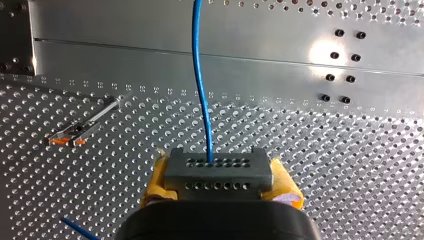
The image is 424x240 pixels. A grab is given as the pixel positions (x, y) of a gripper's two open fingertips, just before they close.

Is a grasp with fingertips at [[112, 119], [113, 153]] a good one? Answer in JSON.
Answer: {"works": false, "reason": "misses"}

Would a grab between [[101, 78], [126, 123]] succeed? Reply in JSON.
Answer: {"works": false, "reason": "misses"}

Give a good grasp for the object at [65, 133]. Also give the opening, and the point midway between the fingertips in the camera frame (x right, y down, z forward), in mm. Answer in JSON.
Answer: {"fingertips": [[72, 112], [80, 149]], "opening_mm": 42, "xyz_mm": [-144, 3, 319]}

